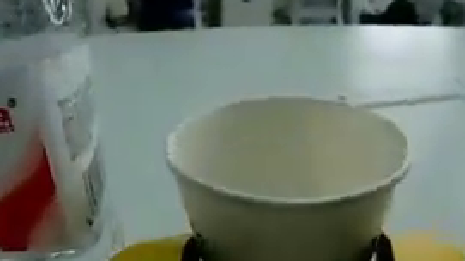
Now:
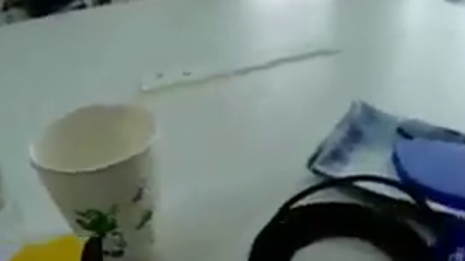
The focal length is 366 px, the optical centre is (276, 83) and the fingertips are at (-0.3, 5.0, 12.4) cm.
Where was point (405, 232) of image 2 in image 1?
out of view
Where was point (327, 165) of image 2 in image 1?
out of view
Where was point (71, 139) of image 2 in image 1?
[235, 148]
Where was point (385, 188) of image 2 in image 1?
out of view
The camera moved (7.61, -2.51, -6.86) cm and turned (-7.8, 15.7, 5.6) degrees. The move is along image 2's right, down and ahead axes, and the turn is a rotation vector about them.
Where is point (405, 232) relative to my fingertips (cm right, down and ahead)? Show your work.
In image 1: out of view, so can't triangulate
Depth by eye ≈ 20.3 cm
Right of the camera ≈ 8.0 cm
Down from the camera ≈ 9.2 cm
Offset = (right, down, depth) - fingertips = (8.0, 9.2, 20.3) - (-0.3, 5.0, 12.4) = (8.3, 4.2, 7.9) cm
Between the fingers? no
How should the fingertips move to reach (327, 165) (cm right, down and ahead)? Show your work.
In image 1: out of view, so can't triangulate
Depth by eye ≈ 26.9 cm
Right of the camera ≈ 3.8 cm
Down from the camera ≈ 6.2 cm
Offset = (right, down, depth) - fingertips = (3.8, 6.2, 26.9) - (-0.3, 5.0, 12.4) = (4.1, 1.2, 14.5) cm
Between the fingers? no
